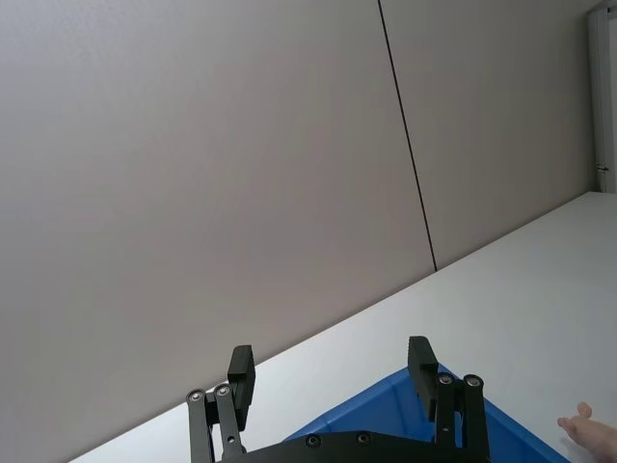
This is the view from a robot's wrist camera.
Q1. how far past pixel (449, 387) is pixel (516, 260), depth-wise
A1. About 486 mm.

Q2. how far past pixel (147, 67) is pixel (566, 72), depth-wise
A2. About 266 mm.

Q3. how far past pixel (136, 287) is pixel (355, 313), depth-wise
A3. About 145 mm.

